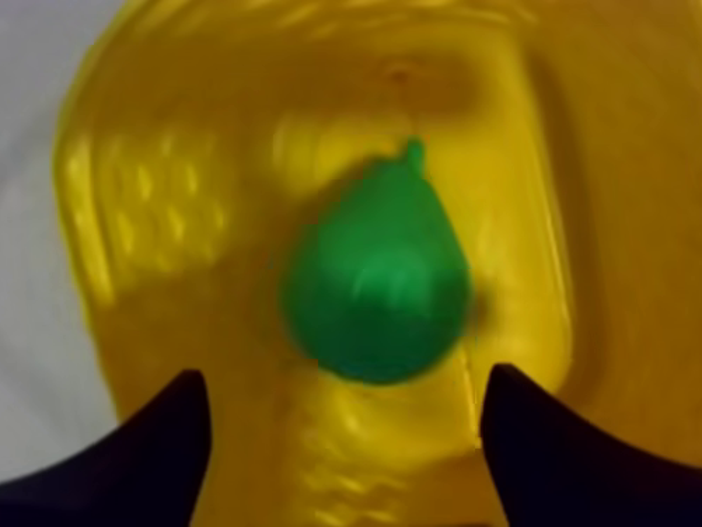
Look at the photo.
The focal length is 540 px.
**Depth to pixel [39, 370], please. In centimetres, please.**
Estimated at 30.3 cm.

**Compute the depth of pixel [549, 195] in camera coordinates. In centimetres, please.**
21.0 cm from the camera.

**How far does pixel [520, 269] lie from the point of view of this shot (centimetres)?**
I'd say 21.4 cm.

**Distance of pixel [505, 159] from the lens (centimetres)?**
Roughly 21.1 cm from the viewpoint.

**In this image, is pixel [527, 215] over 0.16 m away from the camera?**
yes

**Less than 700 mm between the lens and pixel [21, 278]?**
yes

